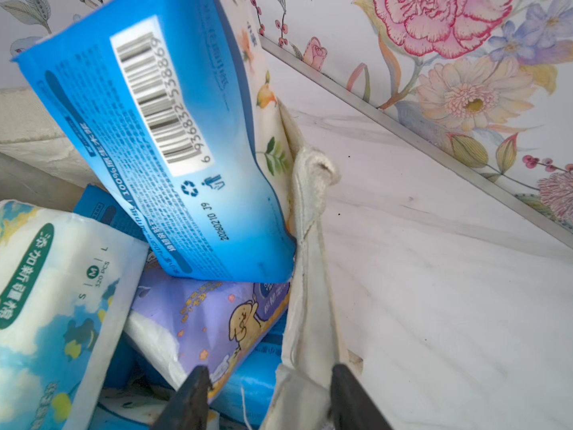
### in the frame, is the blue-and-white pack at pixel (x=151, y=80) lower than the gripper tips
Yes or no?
No.

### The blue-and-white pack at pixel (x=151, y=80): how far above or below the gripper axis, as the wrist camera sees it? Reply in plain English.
In the tool frame, the up-or-down offset from the tool line to the blue-and-white pack at pixel (x=151, y=80) is 0.089 metres up.

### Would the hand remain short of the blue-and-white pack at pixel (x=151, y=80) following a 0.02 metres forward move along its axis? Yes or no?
Yes

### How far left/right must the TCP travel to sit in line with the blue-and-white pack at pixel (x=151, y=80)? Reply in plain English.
The lateral shift required before the jaws line up with the blue-and-white pack at pixel (x=151, y=80) is 0.040 metres to the left.

